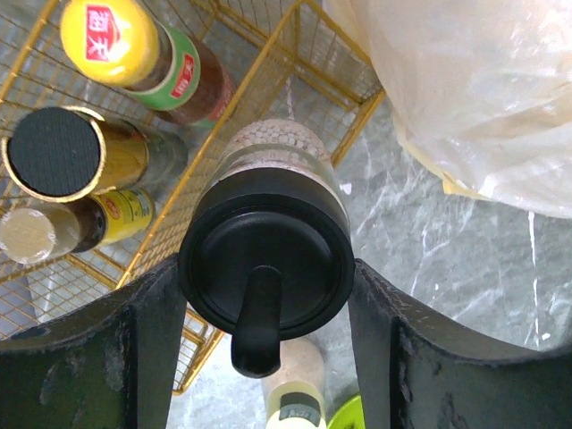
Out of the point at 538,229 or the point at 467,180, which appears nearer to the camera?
the point at 467,180

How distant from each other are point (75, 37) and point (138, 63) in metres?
0.02

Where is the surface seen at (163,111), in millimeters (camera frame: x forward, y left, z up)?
(209, 66, 56)

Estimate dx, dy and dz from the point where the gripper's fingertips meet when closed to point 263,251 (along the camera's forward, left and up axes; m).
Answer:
(-0.022, 0.001, 0.006)

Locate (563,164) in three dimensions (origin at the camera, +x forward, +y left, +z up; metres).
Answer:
(0.180, -0.131, 0.024)

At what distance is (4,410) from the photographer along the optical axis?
5.4 cm

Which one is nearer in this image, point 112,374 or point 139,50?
point 112,374

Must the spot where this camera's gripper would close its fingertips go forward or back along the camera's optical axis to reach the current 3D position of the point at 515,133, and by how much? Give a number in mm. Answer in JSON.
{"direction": "forward", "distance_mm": 19}

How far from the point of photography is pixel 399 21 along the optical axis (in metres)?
0.16

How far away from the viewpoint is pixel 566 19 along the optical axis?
11.6 centimetres

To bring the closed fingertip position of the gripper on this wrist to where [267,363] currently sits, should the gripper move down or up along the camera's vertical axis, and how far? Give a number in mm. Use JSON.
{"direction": "down", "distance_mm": 19}

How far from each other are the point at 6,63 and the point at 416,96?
37.4 cm

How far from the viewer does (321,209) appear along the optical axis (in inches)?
4.84

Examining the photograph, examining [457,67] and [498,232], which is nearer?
[457,67]

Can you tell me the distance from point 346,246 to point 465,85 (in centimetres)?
7.9

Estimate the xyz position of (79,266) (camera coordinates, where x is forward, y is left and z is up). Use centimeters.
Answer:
(33.5, 18.0, -4.6)

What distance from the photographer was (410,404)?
75 millimetres

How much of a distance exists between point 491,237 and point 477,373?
377mm

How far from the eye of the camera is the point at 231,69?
35.2 cm

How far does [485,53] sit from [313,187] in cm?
7.6

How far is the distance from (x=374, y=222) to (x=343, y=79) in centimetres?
14.2

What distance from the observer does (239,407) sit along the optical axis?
1.309 ft

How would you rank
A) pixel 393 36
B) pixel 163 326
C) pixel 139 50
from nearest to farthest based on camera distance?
pixel 163 326 < pixel 139 50 < pixel 393 36

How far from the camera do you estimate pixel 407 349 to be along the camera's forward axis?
3.05 inches

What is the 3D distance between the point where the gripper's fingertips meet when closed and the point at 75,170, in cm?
9.2

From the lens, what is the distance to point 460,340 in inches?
2.81

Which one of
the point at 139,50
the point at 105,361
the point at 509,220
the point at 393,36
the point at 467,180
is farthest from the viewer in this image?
the point at 509,220
